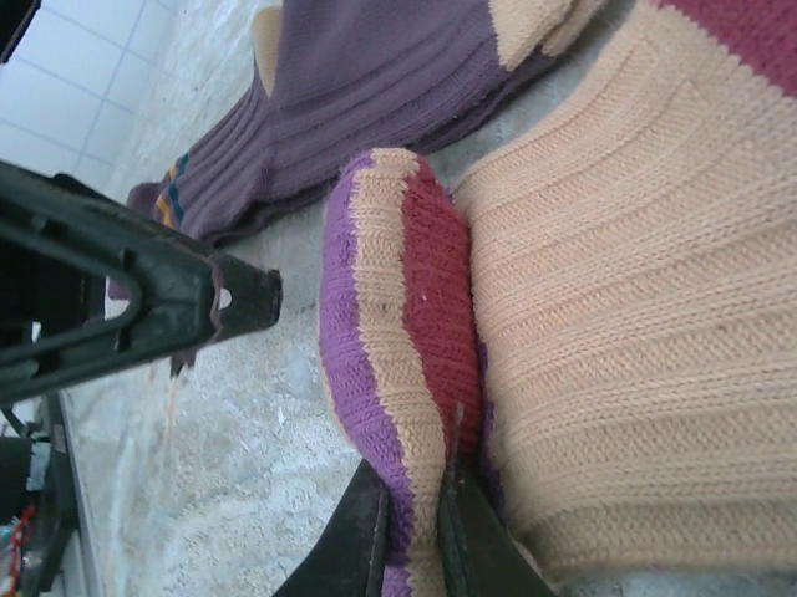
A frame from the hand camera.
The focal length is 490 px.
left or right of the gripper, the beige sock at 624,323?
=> From what I can see, right.
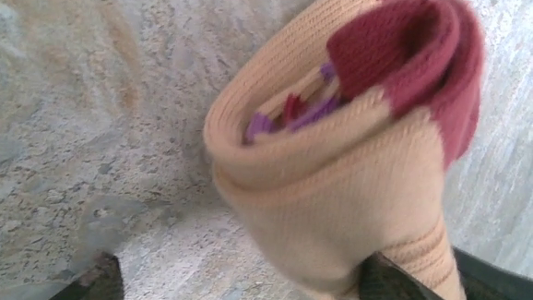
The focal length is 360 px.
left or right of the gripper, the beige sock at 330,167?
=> From what I can see, right.
